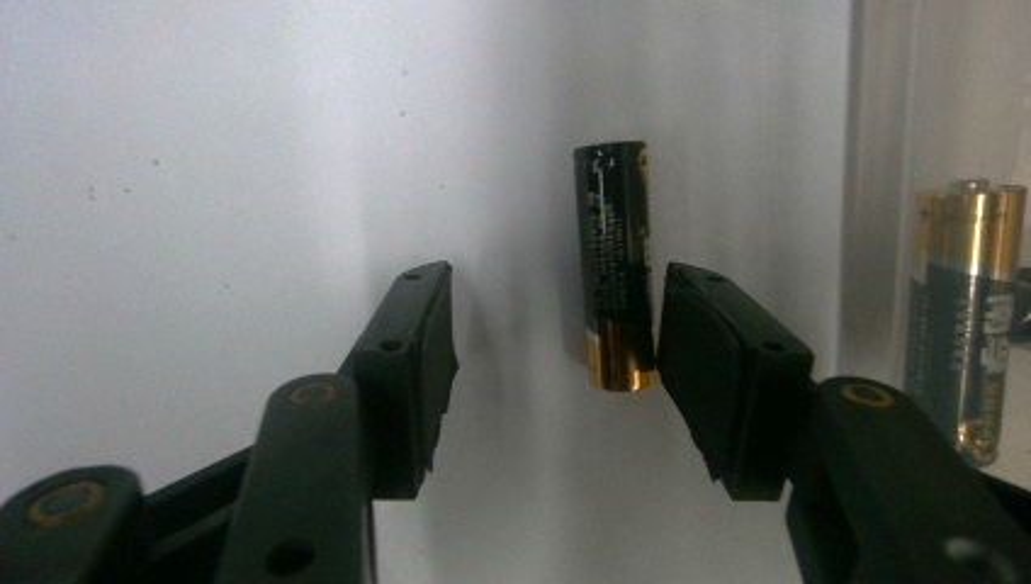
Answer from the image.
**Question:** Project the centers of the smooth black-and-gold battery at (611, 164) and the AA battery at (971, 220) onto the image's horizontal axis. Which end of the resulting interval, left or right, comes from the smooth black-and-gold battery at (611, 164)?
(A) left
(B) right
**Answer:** (A)

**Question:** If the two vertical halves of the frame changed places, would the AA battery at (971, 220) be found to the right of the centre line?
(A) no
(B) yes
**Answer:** (A)

